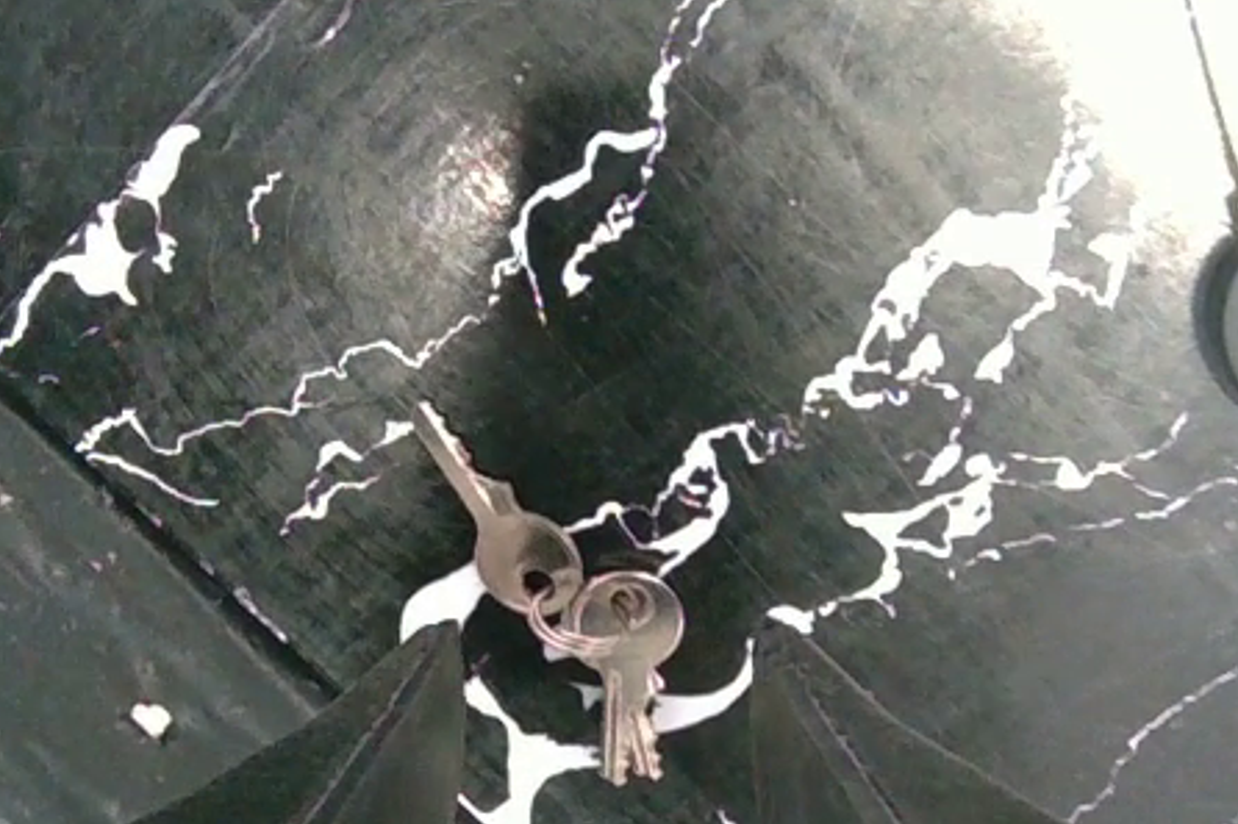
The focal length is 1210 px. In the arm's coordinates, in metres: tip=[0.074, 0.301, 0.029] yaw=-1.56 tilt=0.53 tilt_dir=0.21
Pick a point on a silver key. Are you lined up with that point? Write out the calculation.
Silver key: at (620, 622)
Spot straight below the gripper: (568, 597)
Gap right in the picture ≈ 0.007 m
Gap up in the picture ≈ -0.004 m
Picture right, in the arm's axes = (cos(yaw), sin(yaw)) = (cos(-1.56), sin(-1.56)) = (0.011, -1.000)
Picture up, in the arm's axes = (-sin(yaw), cos(yaw)) = (1.000, 0.011)
Move = gap right * picture right + gap up * picture up = 0.007 * (0.011, -1.000) + (-0.004) * (1.000, 0.011) = (-0.004, -0.007) m
Goal = tip + move = (0.074, 0.301) + (-0.004, -0.007) = (0.070, 0.294) m
Distance to move = sqrt((-0.004)^2 + (-0.007)^2) = 0.008 m
Lined up (within 0.02 m)? 0.008 < 0.02, so yes
